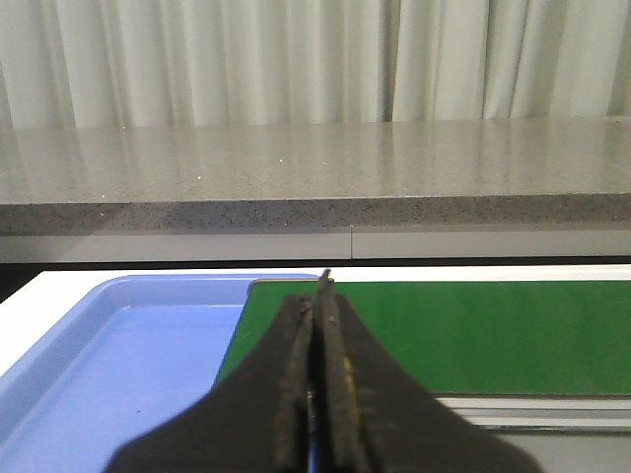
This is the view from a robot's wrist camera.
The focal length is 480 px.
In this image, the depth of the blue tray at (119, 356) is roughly 46.0 centimeters.
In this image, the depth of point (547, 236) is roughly 61.6 centimeters.
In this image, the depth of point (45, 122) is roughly 122.7 centimeters.
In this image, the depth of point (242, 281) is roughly 54.0 centimeters.
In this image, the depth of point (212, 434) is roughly 6.3 centimeters.
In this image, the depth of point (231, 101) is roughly 120.7 centimeters.
